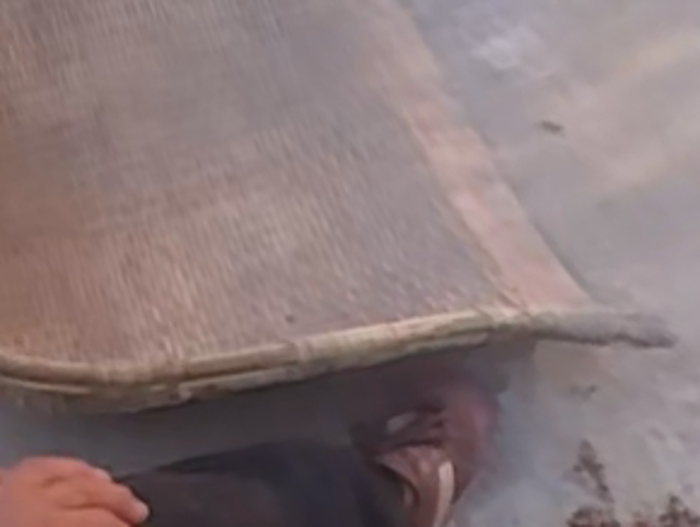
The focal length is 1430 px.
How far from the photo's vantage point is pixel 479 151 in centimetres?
119.6

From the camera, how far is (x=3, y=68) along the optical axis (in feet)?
4.182

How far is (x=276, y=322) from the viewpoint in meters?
1.106

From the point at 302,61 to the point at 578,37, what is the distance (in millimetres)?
243

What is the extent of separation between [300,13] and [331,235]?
243 mm

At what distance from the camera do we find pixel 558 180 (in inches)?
47.42

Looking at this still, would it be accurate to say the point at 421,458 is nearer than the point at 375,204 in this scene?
Yes

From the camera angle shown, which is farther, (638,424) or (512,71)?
(512,71)

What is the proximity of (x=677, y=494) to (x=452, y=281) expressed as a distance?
230mm

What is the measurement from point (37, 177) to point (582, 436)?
0.516m

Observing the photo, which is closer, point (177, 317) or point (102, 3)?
point (177, 317)

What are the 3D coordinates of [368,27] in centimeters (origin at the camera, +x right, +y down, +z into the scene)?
(1.6, -21.0, 128.3)

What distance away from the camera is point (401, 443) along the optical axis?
970 millimetres

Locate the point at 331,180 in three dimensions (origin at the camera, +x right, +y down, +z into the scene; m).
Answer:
(-0.015, -0.069, 1.179)

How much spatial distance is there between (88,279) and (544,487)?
0.400m

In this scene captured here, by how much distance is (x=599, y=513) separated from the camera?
3.326 feet

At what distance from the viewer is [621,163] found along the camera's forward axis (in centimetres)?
120.7

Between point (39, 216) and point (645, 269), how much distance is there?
0.506 m

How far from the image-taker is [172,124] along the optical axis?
1228 millimetres

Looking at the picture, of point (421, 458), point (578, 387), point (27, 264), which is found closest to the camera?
point (421, 458)

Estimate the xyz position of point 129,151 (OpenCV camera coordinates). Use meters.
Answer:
(-0.190, -0.097, 1.230)

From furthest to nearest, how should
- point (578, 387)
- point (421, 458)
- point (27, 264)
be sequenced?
point (27, 264) > point (578, 387) > point (421, 458)

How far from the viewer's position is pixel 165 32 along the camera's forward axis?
1289 millimetres
